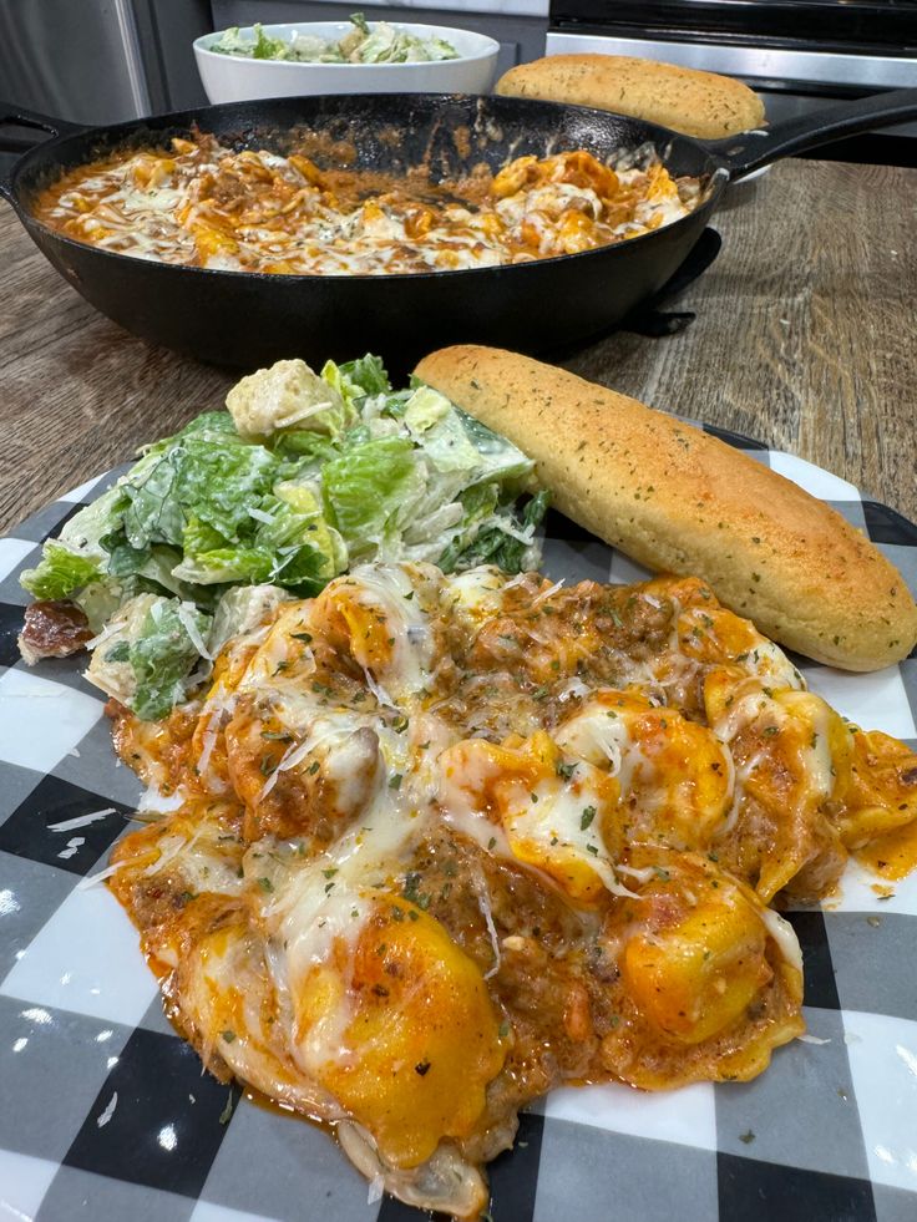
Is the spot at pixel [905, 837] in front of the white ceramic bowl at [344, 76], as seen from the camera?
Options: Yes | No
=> Yes
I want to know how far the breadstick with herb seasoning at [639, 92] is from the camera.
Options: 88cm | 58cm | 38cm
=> 88cm
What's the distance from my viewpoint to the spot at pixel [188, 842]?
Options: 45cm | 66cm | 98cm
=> 45cm
